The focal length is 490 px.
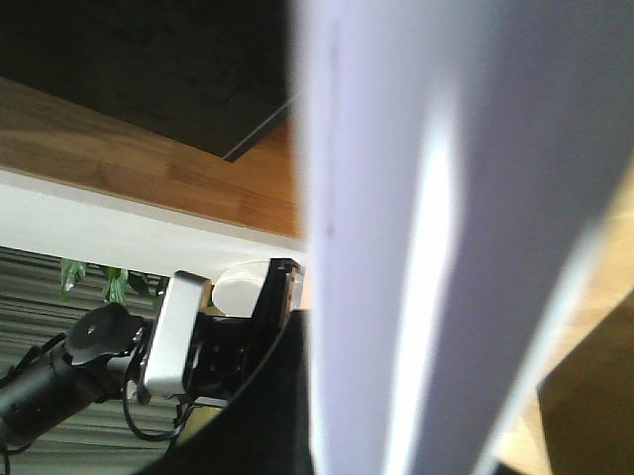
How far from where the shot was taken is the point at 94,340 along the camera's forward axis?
0.385 meters

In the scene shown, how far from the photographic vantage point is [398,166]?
4.9 centimetres

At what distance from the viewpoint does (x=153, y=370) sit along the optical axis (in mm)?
301

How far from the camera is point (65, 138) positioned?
595 millimetres

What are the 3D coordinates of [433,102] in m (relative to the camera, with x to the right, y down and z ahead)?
(0.012, -0.012, 0.050)

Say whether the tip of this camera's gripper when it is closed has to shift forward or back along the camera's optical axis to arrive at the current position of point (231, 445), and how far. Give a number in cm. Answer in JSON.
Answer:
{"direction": "back", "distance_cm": 5.7}

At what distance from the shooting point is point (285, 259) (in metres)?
0.363

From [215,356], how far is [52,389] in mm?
167

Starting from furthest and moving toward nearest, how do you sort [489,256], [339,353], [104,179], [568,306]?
1. [104,179]
2. [568,306]
3. [339,353]
4. [489,256]

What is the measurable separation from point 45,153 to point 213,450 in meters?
0.614

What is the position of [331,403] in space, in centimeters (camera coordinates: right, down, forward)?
(0.3, 3.6, 9.7)

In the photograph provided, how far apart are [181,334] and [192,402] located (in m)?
0.056

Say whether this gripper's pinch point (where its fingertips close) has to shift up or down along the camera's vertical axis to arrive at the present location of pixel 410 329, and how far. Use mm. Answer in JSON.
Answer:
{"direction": "up", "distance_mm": 18}

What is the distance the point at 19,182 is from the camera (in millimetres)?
574

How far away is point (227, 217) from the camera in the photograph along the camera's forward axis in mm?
673

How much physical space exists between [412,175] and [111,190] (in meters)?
0.623

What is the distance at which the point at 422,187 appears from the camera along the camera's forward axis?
5.1 centimetres

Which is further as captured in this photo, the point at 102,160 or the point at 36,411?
the point at 102,160

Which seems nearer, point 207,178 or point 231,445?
point 231,445

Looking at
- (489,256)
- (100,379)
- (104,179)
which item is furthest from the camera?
(104,179)

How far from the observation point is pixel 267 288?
349mm

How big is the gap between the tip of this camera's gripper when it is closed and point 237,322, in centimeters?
22.8

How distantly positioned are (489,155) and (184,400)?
1.061ft

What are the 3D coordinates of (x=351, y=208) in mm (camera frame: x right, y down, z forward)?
(3, -1, 51)

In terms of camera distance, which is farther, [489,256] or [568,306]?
[568,306]

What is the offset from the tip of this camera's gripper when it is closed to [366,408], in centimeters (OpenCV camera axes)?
(0.7, -0.1, -4.5)

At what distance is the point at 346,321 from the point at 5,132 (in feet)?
1.964
